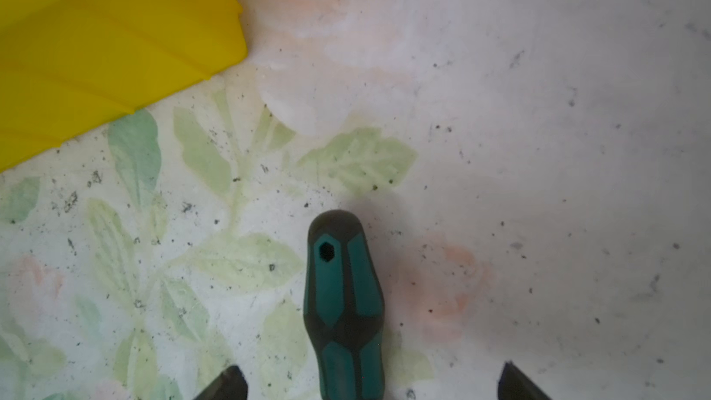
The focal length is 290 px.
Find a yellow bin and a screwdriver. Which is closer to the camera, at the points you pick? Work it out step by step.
Yellow bin: at (100, 24), depth ≈ 8.5 cm
Screwdriver: at (342, 295), depth ≈ 10.6 cm
Compare the depths: 8.5 < 10.6
Closer: yellow bin
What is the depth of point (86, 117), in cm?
13.4
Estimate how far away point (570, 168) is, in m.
0.117
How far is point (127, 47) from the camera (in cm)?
9.8
